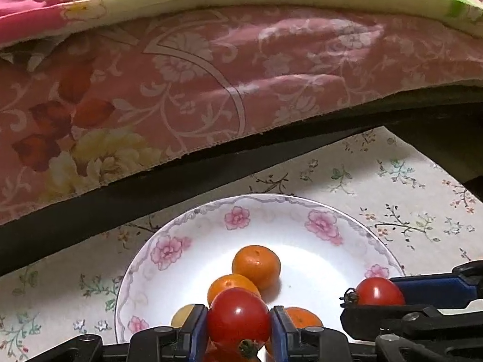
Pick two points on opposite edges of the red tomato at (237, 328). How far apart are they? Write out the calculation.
Actual size ≈ 2.7 cm
Edge pixels: (230, 351), (249, 291)
Apparent size = √((249 − 230)² + (351 − 291)²) = 63 px
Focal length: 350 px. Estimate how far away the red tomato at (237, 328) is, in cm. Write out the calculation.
Depth = focal length × actual size / apparent size = 350 × 2.7 / 63 = 15.0 cm
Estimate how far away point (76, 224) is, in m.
0.258
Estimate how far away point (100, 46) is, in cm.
20.8
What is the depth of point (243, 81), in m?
0.256
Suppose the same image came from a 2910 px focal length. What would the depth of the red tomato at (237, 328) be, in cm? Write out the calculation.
Depth = focal length × actual size / apparent size = 2910 × 2.7 / 63 = 124.7 cm
